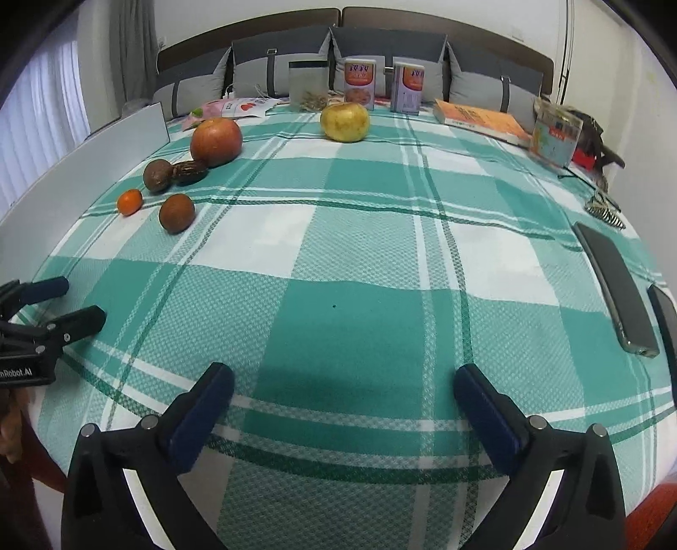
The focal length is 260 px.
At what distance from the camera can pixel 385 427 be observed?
9.5 centimetres

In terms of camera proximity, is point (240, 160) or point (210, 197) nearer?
point (210, 197)

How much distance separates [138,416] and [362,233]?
175 mm

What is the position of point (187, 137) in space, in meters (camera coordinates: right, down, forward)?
(-0.318, -0.314, 0.395)

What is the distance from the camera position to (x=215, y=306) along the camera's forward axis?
0.436 feet

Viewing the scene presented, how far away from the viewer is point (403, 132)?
1.124ft

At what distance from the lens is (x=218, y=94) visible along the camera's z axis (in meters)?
1.044

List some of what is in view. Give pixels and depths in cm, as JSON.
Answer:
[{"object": "green-and-white checked tablecloth", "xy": [356, 334], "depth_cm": 12.3}, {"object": "yellow apple", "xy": [345, 122], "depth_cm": 27.2}]

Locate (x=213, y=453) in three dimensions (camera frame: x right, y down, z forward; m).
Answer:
(-0.054, 0.068, 0.084)

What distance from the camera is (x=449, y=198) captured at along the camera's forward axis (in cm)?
21.0

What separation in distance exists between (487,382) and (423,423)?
31mm

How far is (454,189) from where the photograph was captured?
222 mm

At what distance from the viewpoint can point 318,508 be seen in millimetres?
73

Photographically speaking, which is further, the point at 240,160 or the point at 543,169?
the point at 543,169

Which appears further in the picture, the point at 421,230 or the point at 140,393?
the point at 421,230

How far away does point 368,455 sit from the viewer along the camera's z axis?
87 mm

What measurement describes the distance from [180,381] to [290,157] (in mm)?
253

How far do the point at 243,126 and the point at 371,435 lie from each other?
1.667ft
